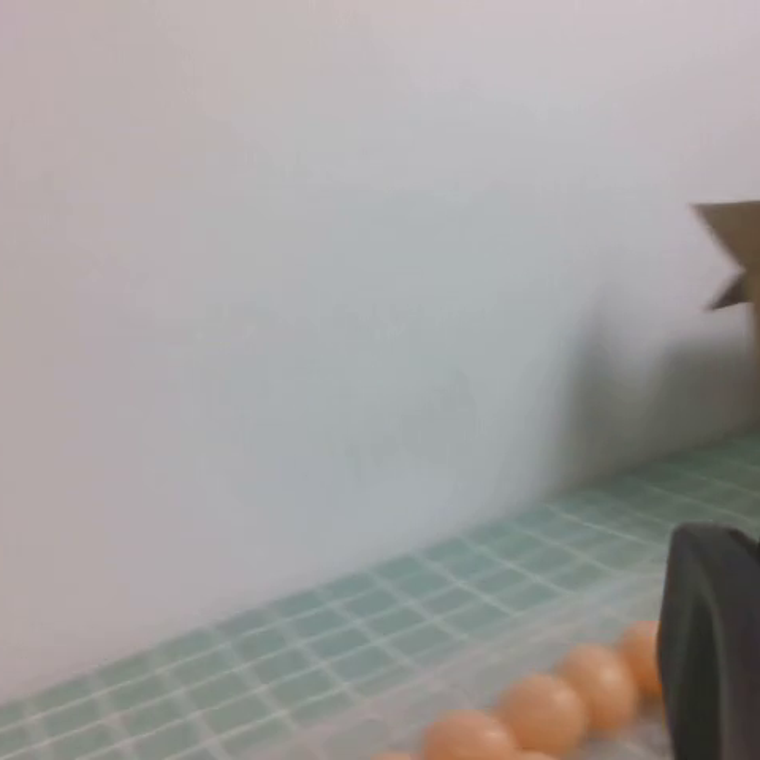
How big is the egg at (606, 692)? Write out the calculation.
Physical size ≈ 4.7 cm
Edge pixels: (580, 646), (626, 725)
Apparent size = √((626 − 580)² + (725 − 646)²) = 91 px
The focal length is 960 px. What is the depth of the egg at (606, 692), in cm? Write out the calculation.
Depth = focal length × physical size ÷ apparent size = 960 × 4.7 ÷ 91 = 49.6 cm
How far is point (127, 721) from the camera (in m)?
0.63
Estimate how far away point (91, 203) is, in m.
0.65
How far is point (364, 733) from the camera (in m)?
0.48
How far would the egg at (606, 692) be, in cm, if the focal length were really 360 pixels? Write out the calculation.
Depth = focal length × physical size ÷ apparent size = 360 × 4.7 ÷ 91 = 18.6 cm
